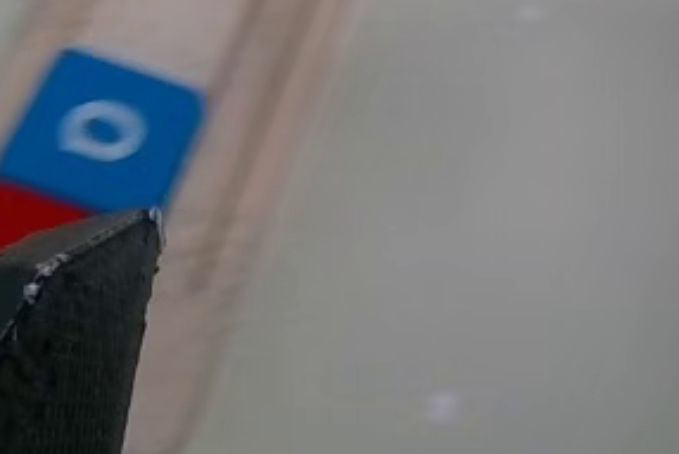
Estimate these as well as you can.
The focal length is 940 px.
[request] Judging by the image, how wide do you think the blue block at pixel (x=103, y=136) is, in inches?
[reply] 1.2
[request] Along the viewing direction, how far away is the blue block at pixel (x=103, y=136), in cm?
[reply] 17.5
